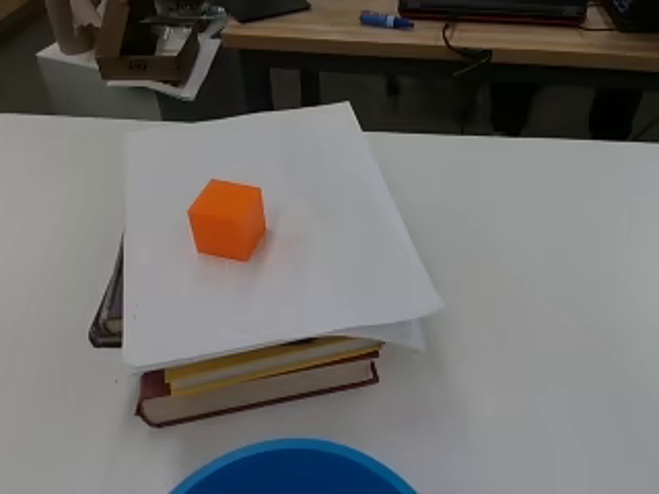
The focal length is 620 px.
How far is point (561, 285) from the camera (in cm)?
60.2
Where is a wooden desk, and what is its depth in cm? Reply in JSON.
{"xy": [433, 36], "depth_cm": 121.1}
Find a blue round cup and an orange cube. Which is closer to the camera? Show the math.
Blue round cup: pixel (291, 468), depth ≈ 36.1 cm
Orange cube: pixel (227, 219), depth ≈ 43.5 cm
Comparison: 36.1 < 43.5
Answer: blue round cup
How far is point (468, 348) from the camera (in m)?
0.546
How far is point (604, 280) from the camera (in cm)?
60.7
